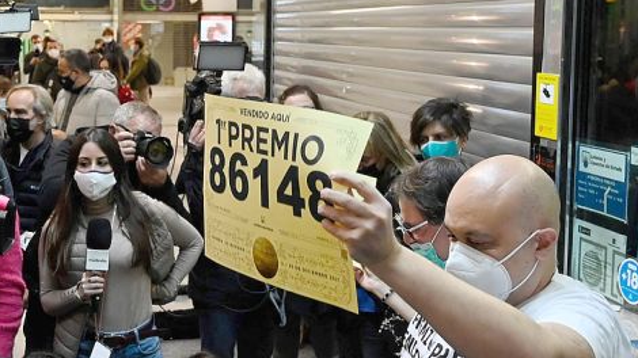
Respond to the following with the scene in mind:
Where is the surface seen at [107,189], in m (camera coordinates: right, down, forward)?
(-0.78, 0.04, 4.09)

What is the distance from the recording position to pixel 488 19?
5.04 metres

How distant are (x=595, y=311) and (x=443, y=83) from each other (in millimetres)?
3622

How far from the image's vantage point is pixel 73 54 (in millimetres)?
7456

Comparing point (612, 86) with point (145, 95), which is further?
point (145, 95)

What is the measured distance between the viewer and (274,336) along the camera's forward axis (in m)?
5.23

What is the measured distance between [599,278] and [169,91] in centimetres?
2206

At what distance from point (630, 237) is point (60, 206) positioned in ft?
6.75

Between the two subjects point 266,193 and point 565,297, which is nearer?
point 565,297

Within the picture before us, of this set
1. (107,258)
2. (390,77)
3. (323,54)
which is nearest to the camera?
(107,258)

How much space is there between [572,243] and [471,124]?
40.7 inches

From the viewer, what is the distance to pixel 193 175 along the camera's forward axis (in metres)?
5.35

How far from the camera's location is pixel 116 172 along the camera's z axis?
412 cm

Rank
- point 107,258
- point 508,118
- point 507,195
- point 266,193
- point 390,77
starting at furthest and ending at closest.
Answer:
point 390,77
point 508,118
point 107,258
point 266,193
point 507,195

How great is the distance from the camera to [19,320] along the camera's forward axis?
4.11 meters

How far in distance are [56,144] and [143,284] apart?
120cm

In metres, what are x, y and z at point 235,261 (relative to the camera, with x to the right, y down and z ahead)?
(-0.21, 0.21, 2.85)

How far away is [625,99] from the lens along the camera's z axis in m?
4.14

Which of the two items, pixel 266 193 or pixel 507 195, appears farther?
pixel 266 193

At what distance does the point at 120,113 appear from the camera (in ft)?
16.6

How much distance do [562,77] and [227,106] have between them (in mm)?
1820

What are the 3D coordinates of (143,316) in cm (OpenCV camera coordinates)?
(-65, 51, 412)

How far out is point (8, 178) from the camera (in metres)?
4.87
